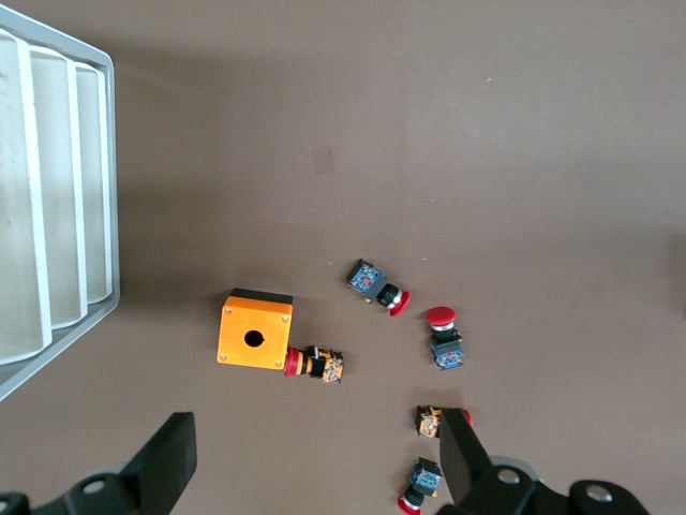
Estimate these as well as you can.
To point right at the white tray @ (63, 215), I need to shift 25.8 cm left and 8.7 cm up.
From where the picture was taken, the red-capped buttons @ (440, 334) are about 54.0 cm away.
The distance from the camera to the white tray @ (63, 215) comes out to 39.0 cm.
Ignoring sideways offset, the orange box @ (255, 334) is ahead of the fingertips along the gripper's pointing direction by 31.8 cm.
